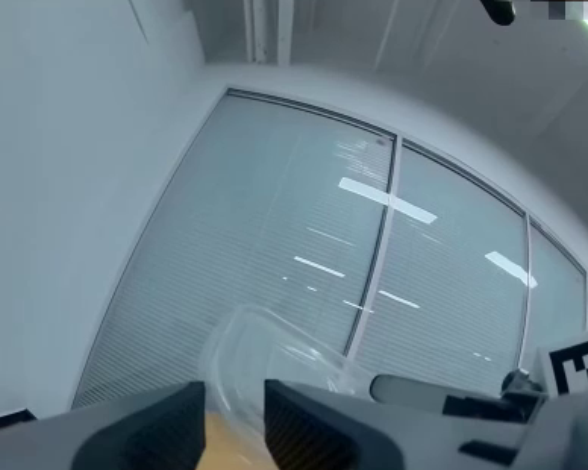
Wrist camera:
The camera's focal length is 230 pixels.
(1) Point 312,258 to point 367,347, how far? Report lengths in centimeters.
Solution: 42.6
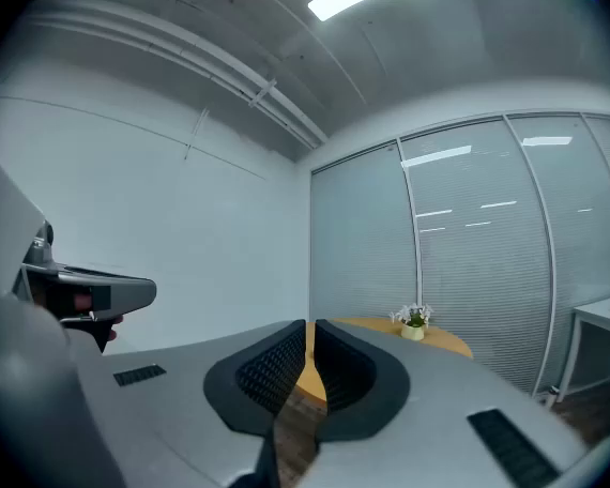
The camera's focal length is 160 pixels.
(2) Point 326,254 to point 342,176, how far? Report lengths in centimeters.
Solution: 83.4
